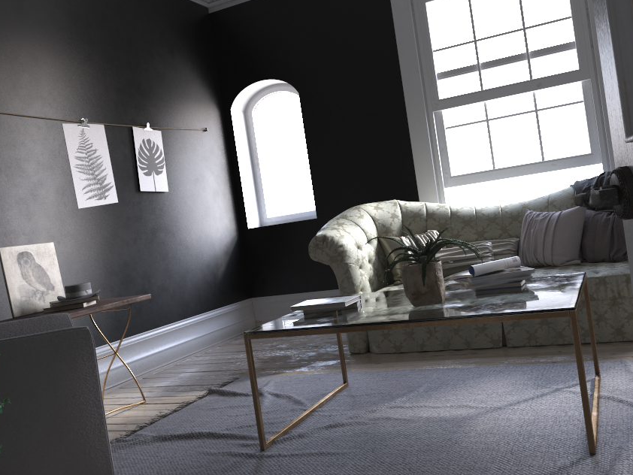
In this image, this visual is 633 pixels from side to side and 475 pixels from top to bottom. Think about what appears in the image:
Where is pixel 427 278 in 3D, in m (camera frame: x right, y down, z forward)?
(0.51, 0.19, 3.08)

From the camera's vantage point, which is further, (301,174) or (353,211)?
(301,174)

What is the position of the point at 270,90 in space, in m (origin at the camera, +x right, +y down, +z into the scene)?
(-0.51, -1.62, 7.34)

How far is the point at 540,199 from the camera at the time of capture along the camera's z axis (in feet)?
17.9

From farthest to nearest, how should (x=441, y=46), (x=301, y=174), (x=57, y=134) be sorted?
(x=301, y=174) > (x=441, y=46) > (x=57, y=134)

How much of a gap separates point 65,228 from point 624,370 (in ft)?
12.6

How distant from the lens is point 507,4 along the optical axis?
5.92m

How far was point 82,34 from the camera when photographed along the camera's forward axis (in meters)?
5.38

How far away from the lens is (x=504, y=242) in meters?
5.36

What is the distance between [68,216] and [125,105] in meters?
1.27

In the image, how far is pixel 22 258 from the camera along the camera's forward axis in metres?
4.20

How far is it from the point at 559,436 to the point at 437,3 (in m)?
4.52

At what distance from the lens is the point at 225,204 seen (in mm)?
7063

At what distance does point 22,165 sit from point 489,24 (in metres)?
4.10

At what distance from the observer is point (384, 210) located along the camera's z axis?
18.7 ft

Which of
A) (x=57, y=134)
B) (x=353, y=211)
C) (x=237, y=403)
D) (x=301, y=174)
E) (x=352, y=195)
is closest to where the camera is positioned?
(x=237, y=403)

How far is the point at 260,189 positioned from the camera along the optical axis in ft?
24.5

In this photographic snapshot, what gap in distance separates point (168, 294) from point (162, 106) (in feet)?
5.80

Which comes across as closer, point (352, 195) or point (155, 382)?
point (155, 382)

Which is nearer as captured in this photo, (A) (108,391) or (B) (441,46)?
(A) (108,391)

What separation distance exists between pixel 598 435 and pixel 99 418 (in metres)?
1.93

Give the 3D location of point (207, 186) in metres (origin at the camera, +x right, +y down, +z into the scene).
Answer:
(-1.11, -0.53, 6.79)

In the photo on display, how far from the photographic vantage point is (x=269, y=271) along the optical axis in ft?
23.5
